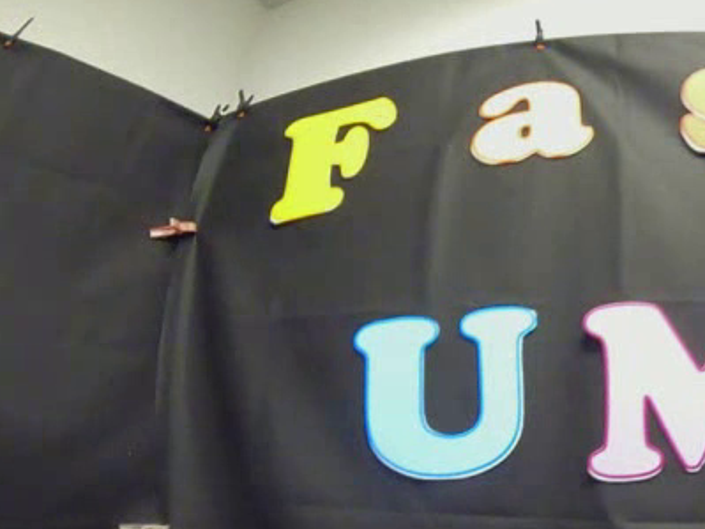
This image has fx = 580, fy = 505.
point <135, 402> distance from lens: 1.194 meters
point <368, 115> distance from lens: 1.360 meters
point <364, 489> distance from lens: 0.936 meters
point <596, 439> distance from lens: 0.782 meters
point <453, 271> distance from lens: 1.042 meters
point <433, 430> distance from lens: 0.920 meters
